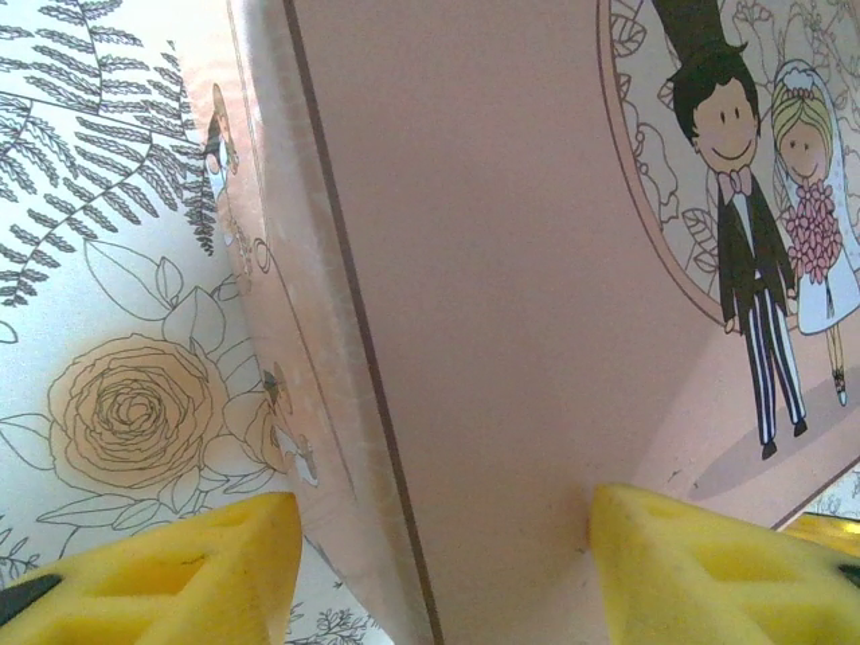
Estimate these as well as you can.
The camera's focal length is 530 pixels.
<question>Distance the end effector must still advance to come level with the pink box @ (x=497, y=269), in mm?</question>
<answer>11 mm</answer>
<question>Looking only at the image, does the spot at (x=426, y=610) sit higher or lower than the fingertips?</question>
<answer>lower</answer>
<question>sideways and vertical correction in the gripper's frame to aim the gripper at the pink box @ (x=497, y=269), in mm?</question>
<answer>right: 8 mm and up: 43 mm</answer>
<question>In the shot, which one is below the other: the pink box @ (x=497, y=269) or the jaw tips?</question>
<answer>the jaw tips</answer>
